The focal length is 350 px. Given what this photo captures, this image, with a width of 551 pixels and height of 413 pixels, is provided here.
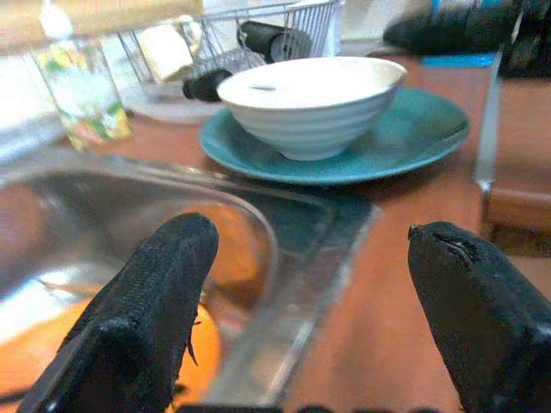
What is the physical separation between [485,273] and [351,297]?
131mm

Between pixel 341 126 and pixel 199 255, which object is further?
pixel 341 126

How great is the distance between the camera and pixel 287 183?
29.4 cm

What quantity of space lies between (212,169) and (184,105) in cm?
18.4

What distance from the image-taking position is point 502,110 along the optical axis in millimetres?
393

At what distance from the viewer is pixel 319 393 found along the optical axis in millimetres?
153

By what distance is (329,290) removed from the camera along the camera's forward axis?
19.3 cm

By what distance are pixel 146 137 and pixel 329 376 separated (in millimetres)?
399

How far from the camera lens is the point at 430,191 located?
0.888ft

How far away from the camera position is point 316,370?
0.532 feet

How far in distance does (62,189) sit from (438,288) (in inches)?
16.63

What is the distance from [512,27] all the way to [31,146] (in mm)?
522

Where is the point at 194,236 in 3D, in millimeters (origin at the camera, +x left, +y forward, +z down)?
(21, 86, 7)

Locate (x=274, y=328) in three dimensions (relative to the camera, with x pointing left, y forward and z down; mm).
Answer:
(3, 177, 61)

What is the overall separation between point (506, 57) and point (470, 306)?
205 mm

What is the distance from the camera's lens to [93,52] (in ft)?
1.332

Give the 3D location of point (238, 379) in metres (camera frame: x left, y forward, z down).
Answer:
(0.019, 0.158, 0.078)

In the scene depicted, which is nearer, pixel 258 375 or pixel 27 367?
pixel 258 375

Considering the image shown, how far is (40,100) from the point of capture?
491 mm

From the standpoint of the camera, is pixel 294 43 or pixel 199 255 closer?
pixel 199 255

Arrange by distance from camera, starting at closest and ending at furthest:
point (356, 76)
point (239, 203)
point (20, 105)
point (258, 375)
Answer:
point (258, 375), point (239, 203), point (356, 76), point (20, 105)

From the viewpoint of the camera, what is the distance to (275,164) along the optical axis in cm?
31.6

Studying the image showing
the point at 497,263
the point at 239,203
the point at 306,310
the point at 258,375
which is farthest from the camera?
the point at 239,203
